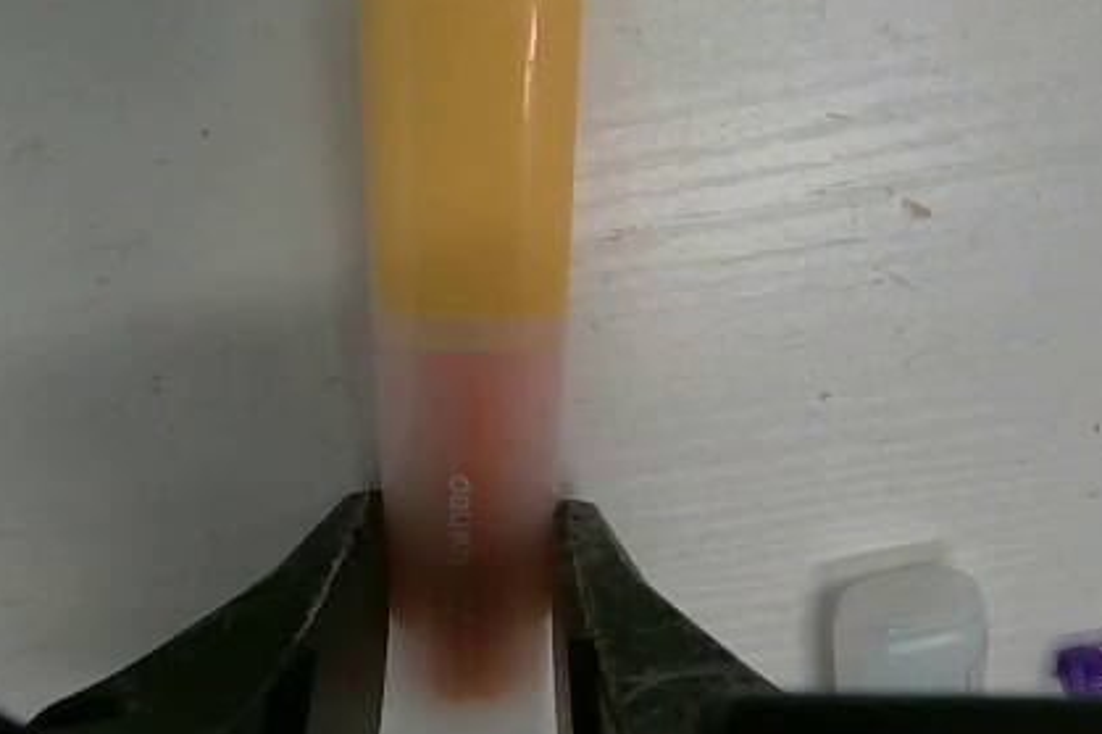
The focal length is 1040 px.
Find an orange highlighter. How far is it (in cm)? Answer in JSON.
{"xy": [469, 3], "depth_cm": 10.6}
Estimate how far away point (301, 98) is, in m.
0.125
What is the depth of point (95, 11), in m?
0.119
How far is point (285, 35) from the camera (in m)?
0.122
